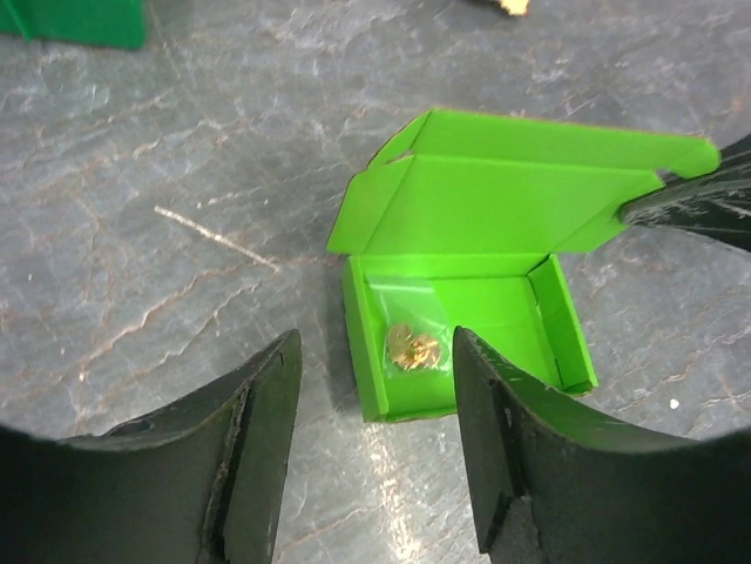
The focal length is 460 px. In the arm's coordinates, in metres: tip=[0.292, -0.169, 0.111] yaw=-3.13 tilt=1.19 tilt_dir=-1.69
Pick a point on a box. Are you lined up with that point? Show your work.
Box: at (467, 205)
Spot straight below the gripper: (321, 375)
Offset right in the image ≈ 0.046 m
Offset up in the image ≈ 0.063 m
Image right, in the arm's axes = (cos(yaw), sin(yaw)) = (cos(-3.13), sin(-3.13)) = (-1.000, -0.012)
Image up, in the arm's axes = (-sin(yaw), cos(yaw)) = (0.012, -1.000)
Move = offset right * image right + offset up * image up = 0.046 * (-1.000, -0.012) + 0.063 * (0.012, -1.000) = (-0.045, -0.064) m
Goal = tip + move = (0.292, -0.169) + (-0.045, -0.064) = (0.247, -0.233) m
Distance to move = sqrt((-0.045)^2 + (-0.064)^2) = 0.078 m
Lined up (within 0.02 m)? 0.078 >= 0.02, so no
